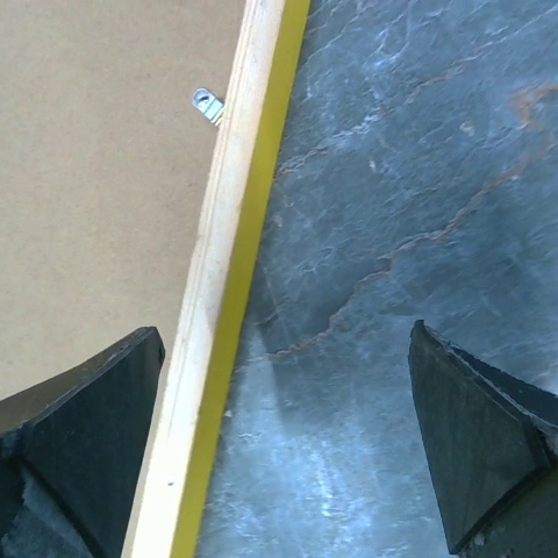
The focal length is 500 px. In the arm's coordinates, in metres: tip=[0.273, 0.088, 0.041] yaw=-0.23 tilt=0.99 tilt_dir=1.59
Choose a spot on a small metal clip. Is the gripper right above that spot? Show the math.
Small metal clip: pixel (207, 104)
Going straight down, the gripper lands at: (317, 332)
Gap right in the image ≈ -0.037 m
Gap up in the image ≈ 0.084 m
Image right, in the arm's axes = (cos(yaw), sin(yaw)) = (cos(-0.23), sin(-0.23)) = (0.974, -0.228)
Image up, in the arm's axes = (-sin(yaw), cos(yaw)) = (0.228, 0.974)
Move = gap right × image right + gap up × image up = -0.037 × (0.974, -0.228) + 0.084 × (0.228, 0.974) = (-0.017, 0.090) m
Target = tip + move = (0.273, 0.088) + (-0.017, 0.090) = (0.256, 0.178) m
Distance to move = √((-0.017)² + 0.090²) = 0.092 m
Lined up (within 0.02 m)? 0.092 ≥ 0.02, so no
